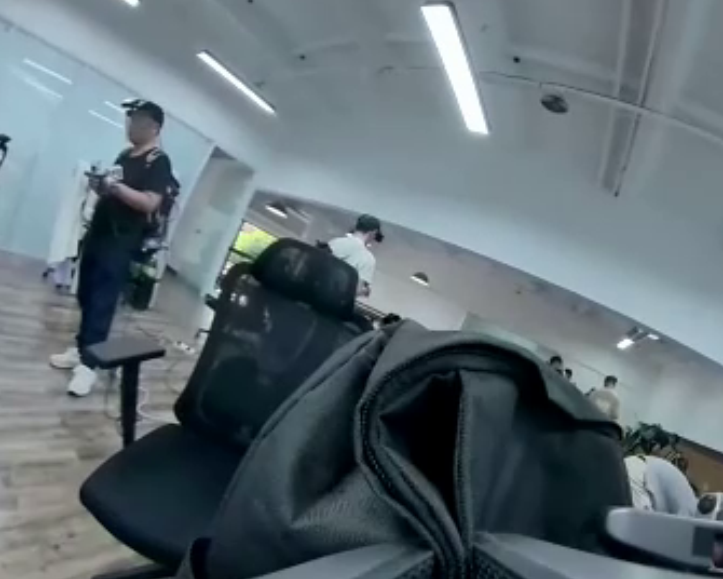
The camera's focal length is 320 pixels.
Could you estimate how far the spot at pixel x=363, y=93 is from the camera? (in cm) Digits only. 445.5
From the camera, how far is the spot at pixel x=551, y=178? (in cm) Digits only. 339.7
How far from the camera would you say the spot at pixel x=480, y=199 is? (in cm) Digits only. 379.4
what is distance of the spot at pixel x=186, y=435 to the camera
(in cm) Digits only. 99.6
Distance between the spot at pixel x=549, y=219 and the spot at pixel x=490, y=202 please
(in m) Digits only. 0.716
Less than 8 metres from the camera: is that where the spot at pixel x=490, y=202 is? yes
